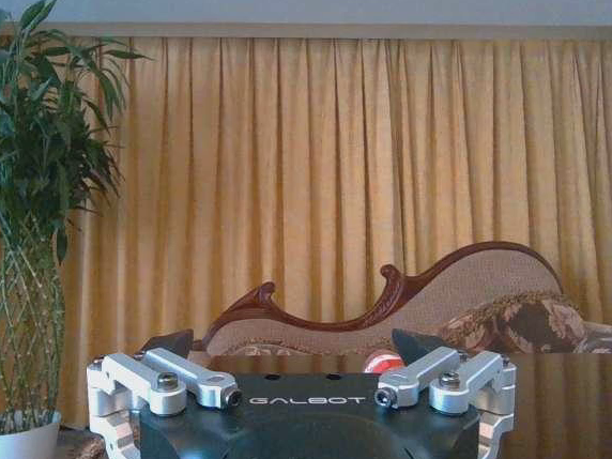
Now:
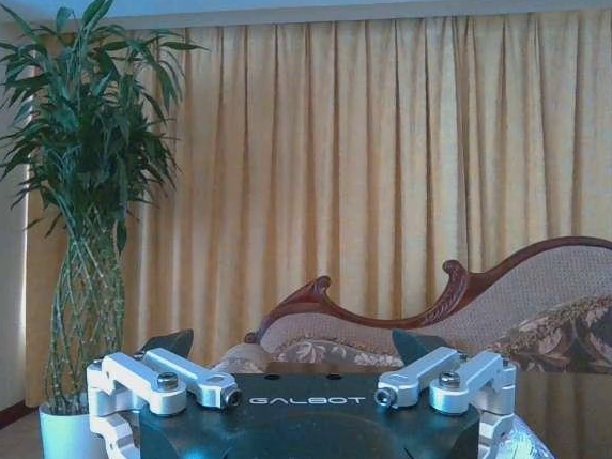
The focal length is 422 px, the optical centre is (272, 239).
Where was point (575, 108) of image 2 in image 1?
[493, 126]
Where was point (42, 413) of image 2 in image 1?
out of view
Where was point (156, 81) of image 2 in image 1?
[99, 89]
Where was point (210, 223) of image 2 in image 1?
[155, 232]
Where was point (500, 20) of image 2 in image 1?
[427, 45]
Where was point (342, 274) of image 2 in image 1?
[287, 280]
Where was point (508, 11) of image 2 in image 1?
[435, 37]
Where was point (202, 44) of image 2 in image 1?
[147, 54]
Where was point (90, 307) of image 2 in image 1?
[27, 320]
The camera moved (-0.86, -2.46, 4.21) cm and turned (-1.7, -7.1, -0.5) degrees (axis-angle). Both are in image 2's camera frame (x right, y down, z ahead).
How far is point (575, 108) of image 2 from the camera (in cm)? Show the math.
Same point in image 1: (493, 126)
Lens distortion: small
Without the rotation = (493, 126) rotated by (1.7, 7.1, 0.5) degrees = (568, 105)
Shift in x = 568 - 575 = -7 px, too small to triangulate
Estimated depth: about 229.7 cm
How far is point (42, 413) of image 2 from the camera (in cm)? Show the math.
Same point in image 1: out of view, so can't triangulate
Estimated depth: about 169.3 cm
